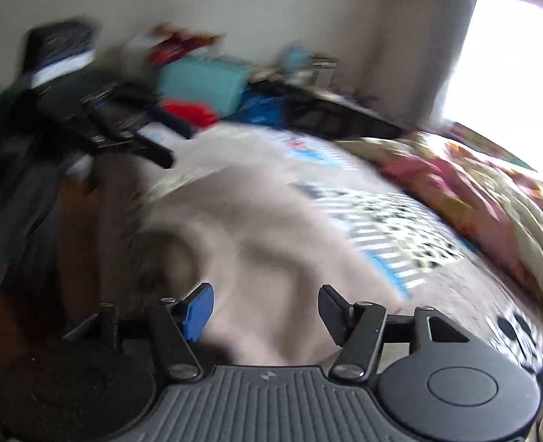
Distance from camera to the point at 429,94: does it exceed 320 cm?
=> no
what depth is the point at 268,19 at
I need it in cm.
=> roughly 163.2 cm
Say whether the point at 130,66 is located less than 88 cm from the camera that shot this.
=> no
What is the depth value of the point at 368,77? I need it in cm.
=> roughly 219.3 cm
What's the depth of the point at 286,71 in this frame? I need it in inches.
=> roughly 69.9 in
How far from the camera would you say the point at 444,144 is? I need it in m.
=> roughly 1.183 m
